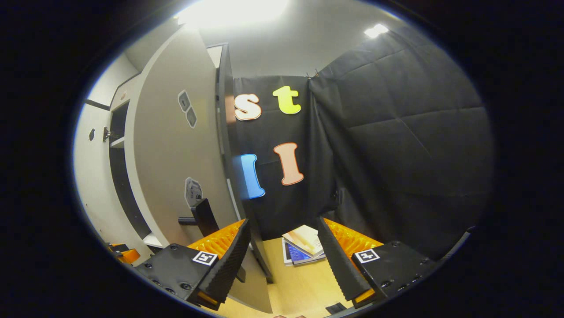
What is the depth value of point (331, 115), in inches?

35.4 in

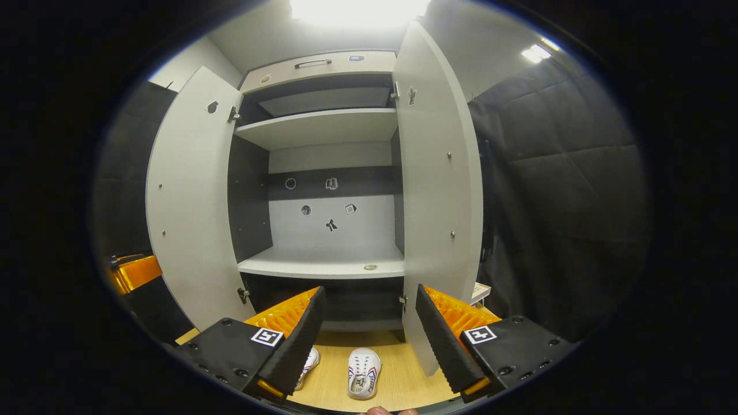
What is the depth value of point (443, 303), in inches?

4.3 in

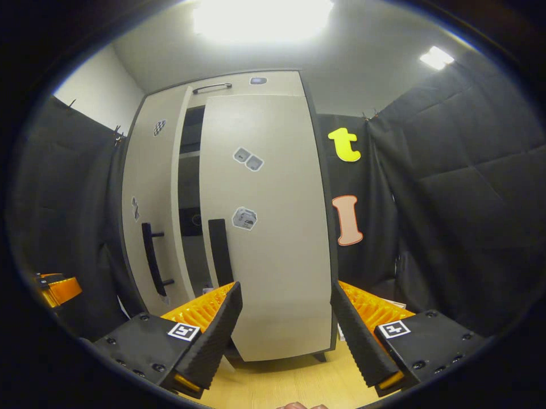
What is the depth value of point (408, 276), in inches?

29.7 in

